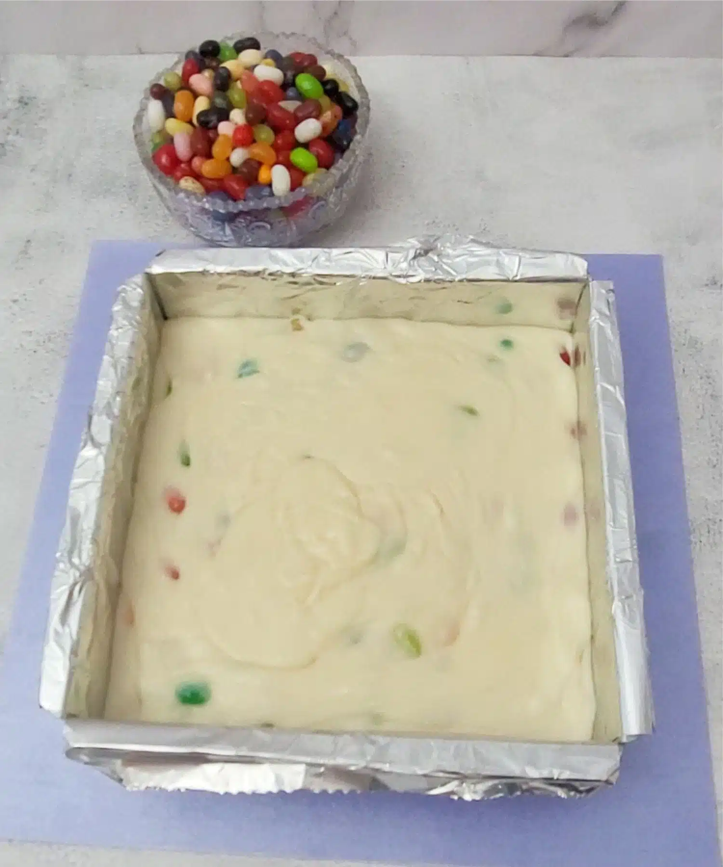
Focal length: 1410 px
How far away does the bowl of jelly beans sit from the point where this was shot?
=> ~67.9 cm
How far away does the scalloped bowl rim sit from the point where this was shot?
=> ~67.4 cm
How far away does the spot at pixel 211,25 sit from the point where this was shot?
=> ~77.4 cm
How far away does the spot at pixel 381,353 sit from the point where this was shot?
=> ~64.6 cm
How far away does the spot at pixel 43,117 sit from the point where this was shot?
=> ~77.9 cm
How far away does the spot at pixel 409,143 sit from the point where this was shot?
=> ~76.0 cm
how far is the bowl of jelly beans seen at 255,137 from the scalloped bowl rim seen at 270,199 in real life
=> ~3.2 cm
